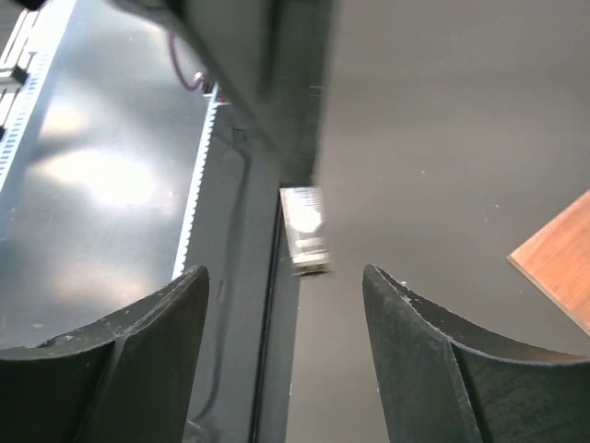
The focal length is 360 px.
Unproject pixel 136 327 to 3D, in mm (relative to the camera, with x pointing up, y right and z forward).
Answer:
(-24, -37, 84)

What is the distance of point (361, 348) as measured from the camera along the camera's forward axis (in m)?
0.397

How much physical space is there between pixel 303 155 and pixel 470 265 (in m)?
0.334

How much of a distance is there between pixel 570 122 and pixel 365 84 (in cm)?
25.7

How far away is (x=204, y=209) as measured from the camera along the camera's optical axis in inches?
19.36

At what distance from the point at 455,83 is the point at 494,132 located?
88 mm

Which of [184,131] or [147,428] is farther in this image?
[184,131]

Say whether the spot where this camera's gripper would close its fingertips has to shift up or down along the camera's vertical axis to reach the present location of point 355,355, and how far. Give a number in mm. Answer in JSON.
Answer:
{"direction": "down", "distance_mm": 124}

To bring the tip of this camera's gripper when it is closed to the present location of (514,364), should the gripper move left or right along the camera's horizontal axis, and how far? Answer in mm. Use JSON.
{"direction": "right", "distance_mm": 34}

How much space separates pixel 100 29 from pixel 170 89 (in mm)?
240

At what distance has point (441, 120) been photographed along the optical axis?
468 millimetres

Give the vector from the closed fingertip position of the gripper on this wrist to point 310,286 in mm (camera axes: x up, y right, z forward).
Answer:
(-54, 22, 284)

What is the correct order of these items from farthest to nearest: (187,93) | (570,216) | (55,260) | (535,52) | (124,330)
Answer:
(187,93) → (55,260) → (535,52) → (570,216) → (124,330)

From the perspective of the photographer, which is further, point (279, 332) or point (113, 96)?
point (113, 96)

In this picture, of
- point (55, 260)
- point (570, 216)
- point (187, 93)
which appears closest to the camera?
point (570, 216)

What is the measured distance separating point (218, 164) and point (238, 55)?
0.393m

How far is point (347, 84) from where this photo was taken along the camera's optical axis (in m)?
0.519

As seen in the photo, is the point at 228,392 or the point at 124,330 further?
the point at 228,392

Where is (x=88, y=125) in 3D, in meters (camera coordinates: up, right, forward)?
(0.163, -0.343, 0.593)

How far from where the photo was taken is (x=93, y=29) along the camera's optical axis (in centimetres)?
68.0

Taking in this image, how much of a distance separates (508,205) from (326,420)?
0.315 metres

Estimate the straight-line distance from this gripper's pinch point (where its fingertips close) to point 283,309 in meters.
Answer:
0.295

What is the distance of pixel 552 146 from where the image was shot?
0.425 meters

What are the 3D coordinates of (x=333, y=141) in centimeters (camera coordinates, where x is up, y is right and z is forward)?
(11.3, 5.2, 49.2)

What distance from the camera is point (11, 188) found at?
58.1cm

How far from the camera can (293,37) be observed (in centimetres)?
13.0

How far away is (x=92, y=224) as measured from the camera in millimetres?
522
